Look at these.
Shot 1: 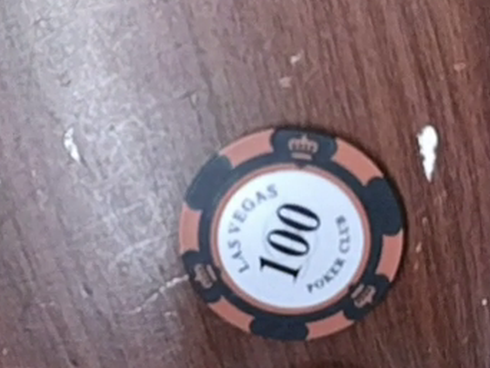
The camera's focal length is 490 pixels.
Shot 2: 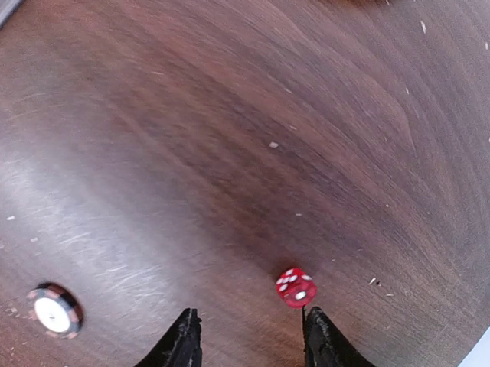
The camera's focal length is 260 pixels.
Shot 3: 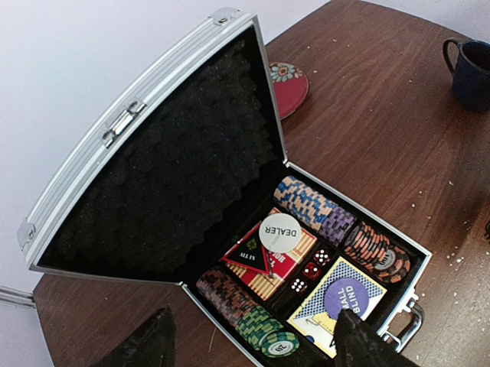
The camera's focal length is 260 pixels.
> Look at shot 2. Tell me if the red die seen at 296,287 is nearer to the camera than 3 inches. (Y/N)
N
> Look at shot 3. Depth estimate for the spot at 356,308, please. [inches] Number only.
8.9
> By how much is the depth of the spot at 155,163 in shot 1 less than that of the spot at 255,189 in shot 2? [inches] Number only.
1.6
